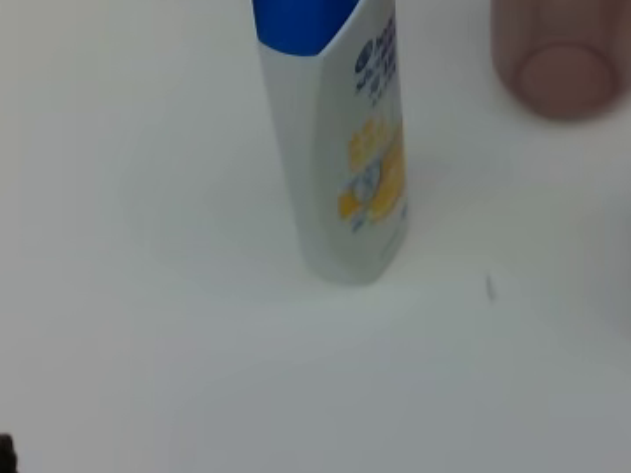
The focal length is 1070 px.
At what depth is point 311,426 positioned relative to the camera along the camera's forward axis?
1.290 feet

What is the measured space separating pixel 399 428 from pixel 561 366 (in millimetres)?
64

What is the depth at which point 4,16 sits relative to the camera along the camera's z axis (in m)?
0.519

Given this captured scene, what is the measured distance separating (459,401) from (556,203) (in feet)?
0.317

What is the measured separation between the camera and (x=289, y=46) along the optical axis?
1.030ft

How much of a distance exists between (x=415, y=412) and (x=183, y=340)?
0.094 metres

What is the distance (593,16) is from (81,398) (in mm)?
237

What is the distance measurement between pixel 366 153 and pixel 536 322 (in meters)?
0.101

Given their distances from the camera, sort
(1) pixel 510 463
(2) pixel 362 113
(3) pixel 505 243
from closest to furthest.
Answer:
(2) pixel 362 113
(1) pixel 510 463
(3) pixel 505 243

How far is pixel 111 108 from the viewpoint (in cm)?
48.3

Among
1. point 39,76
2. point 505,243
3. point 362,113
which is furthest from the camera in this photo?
point 39,76

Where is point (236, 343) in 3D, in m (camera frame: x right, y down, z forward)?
(-0.030, 0.041, 0.414)

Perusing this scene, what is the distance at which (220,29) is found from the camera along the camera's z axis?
0.504 metres

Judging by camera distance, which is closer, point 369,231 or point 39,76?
point 369,231

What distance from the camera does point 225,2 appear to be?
51.3 cm

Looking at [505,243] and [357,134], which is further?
[505,243]

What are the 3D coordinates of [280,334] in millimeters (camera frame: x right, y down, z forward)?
(-14, 38, 415)

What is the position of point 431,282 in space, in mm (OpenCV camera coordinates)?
(46, 18, 422)

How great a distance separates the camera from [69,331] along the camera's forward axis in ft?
1.387

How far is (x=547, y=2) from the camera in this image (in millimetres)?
390

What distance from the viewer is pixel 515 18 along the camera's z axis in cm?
41.0

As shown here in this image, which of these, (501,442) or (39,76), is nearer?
(501,442)

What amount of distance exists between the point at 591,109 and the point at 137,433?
22.4cm
